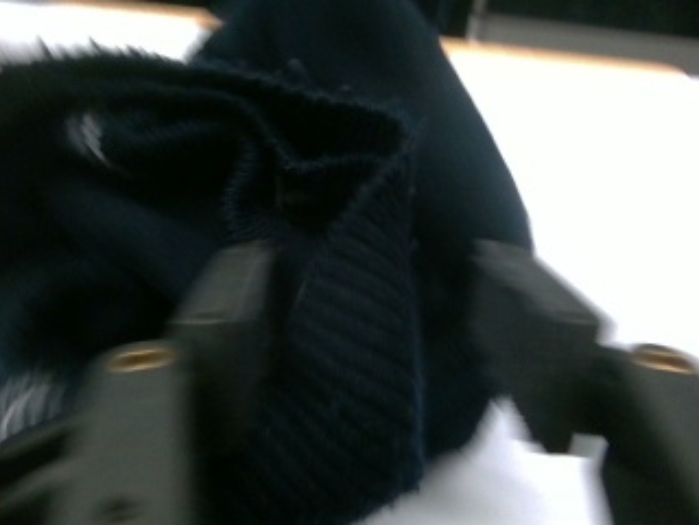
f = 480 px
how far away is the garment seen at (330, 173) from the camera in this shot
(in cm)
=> 11.4
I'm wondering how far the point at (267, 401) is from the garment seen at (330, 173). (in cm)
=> 5.7
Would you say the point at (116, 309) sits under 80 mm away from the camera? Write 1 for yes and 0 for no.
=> 0
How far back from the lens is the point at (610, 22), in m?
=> 1.456
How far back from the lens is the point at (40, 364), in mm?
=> 107
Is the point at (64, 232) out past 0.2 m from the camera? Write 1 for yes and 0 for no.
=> 0
